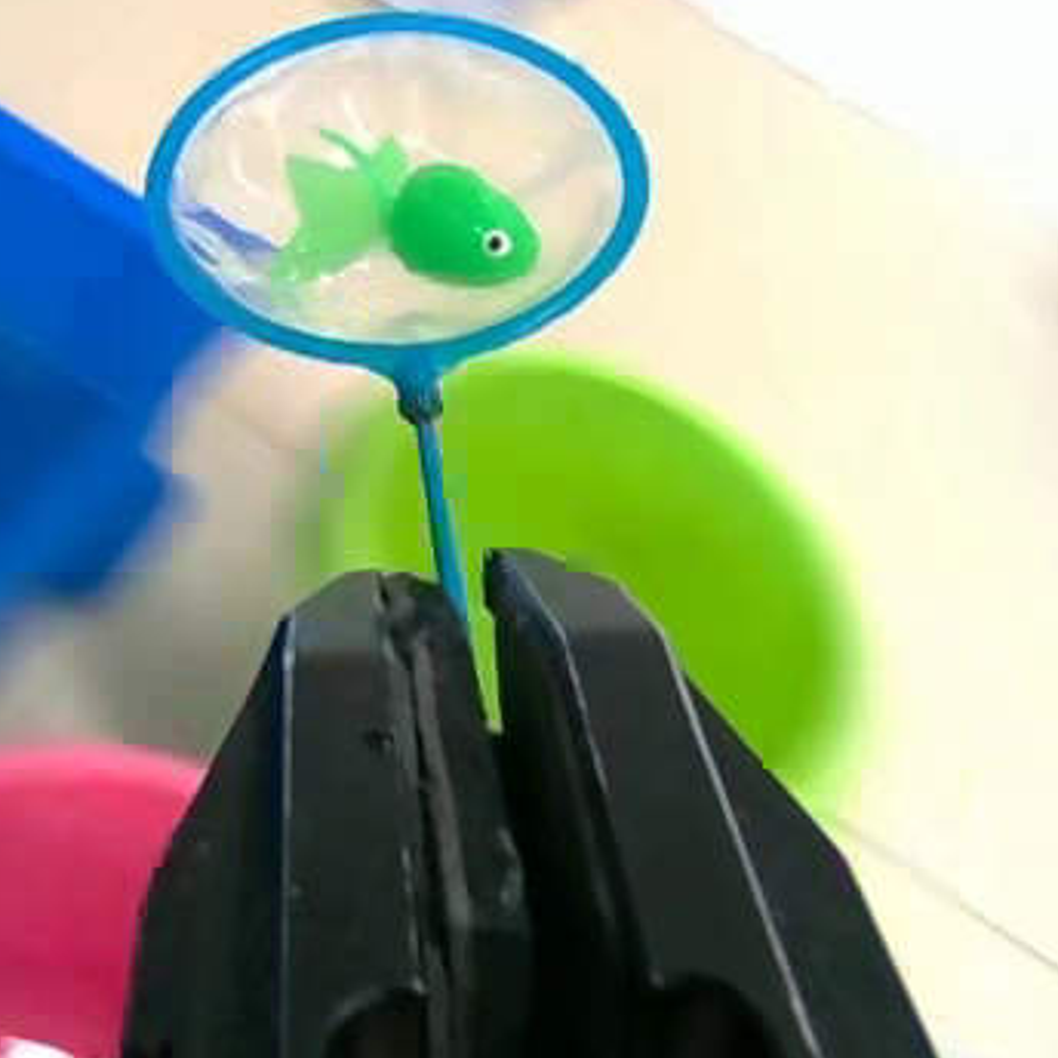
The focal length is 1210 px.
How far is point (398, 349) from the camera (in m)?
0.185
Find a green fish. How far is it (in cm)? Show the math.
Location: (413, 219)
Opposite edges: (297, 205), (522, 210)
Size in the image = sqrt((522 - 297)^2 + (210 - 205)^2) = 225 px
Actual size: about 3.3 cm
Depth = focal length * actual size / size in the image = 1210 * 3.3 / 225 = 17.7 cm
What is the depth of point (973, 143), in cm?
54.2
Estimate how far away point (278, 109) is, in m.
0.172
